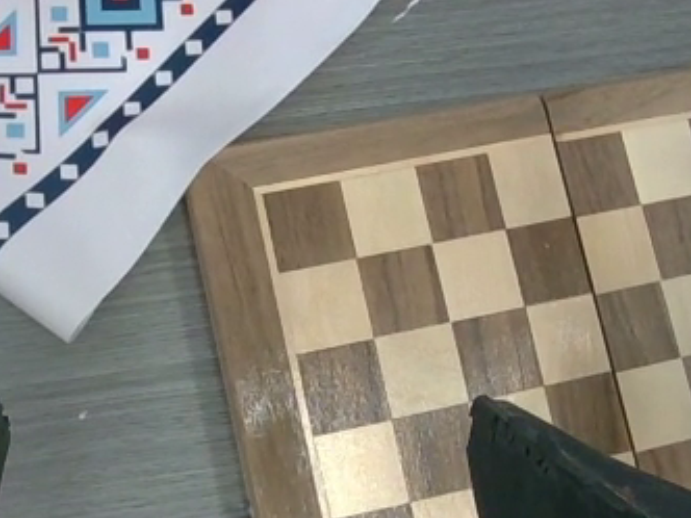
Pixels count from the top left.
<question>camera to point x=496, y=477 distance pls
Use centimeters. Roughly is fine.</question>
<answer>~13 centimetres</answer>
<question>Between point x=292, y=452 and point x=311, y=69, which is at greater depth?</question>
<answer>point x=311, y=69</answer>
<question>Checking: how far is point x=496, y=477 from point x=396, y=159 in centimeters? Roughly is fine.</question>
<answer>~20 centimetres</answer>
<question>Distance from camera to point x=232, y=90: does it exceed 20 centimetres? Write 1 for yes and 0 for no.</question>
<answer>1</answer>
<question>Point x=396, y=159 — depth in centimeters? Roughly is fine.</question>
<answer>~32 centimetres</answer>
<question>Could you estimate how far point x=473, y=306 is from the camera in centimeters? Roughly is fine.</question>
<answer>~31 centimetres</answer>
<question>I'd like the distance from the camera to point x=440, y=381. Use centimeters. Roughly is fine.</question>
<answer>~31 centimetres</answer>
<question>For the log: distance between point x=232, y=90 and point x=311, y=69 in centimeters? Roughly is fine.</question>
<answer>~3 centimetres</answer>
